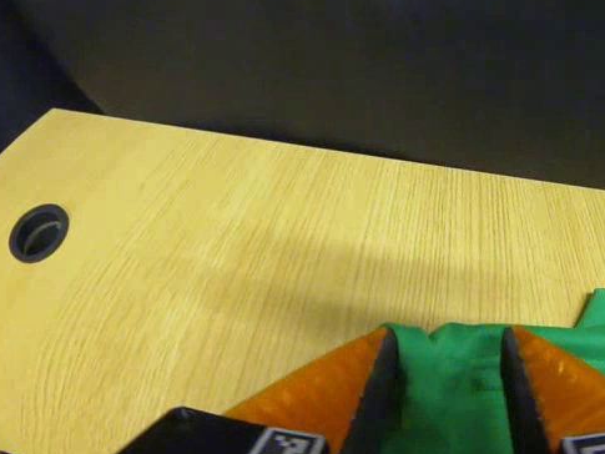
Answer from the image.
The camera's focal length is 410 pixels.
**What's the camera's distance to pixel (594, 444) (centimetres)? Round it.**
5 cm

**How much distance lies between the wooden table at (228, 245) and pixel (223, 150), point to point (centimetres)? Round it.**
9 cm

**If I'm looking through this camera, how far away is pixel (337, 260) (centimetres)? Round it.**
21 cm

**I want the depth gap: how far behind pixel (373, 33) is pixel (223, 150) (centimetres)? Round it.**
9 cm

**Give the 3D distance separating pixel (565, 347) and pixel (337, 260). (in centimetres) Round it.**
12 cm

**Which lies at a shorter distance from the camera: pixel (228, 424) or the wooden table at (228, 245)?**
Pixel (228, 424)

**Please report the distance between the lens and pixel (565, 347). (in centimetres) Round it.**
15 cm

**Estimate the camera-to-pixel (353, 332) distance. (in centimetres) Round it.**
18 cm

